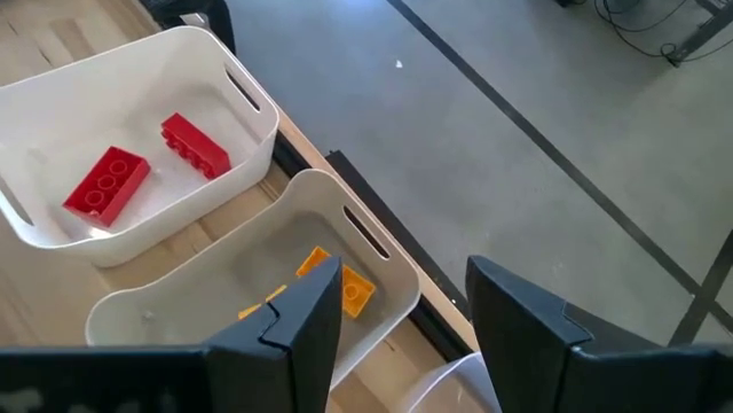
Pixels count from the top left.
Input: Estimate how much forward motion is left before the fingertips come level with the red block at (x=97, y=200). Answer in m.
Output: 0.199 m or so.
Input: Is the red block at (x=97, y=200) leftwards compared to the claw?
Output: Yes
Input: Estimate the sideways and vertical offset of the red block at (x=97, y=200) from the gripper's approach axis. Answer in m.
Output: The gripper should go 0.246 m left and 0.048 m down.
